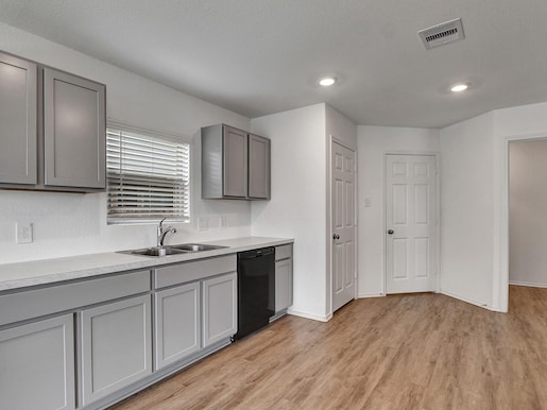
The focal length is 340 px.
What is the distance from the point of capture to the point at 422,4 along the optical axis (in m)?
1.93

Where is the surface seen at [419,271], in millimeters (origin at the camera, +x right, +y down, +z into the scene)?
(2055, 941, 4905)

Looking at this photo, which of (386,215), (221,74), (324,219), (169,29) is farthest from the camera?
(386,215)

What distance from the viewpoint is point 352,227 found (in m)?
4.43

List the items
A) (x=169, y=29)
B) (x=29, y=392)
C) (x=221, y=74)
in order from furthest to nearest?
1. (x=221, y=74)
2. (x=169, y=29)
3. (x=29, y=392)

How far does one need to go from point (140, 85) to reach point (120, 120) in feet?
1.28

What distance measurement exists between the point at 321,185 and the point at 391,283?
2.08 meters

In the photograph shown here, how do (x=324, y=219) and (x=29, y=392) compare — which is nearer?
(x=29, y=392)

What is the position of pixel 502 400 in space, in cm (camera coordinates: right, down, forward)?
(146, 125, 225)

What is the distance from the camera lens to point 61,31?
2098 mm

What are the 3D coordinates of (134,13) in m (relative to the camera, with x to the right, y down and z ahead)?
(-0.82, -1.13, 1.92)

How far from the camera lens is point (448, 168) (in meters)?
4.75

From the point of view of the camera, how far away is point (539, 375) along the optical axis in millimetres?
2589

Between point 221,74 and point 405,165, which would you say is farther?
point 405,165

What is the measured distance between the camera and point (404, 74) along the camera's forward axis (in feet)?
9.64

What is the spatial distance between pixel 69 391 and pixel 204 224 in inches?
75.5

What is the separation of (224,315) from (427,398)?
1579 mm

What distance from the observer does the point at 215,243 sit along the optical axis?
340cm

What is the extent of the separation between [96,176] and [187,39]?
111cm

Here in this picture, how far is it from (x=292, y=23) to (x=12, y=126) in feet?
5.73

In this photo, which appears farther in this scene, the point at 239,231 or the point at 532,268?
the point at 532,268

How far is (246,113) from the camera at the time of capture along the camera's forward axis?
157 inches

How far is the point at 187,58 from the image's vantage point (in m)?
2.52
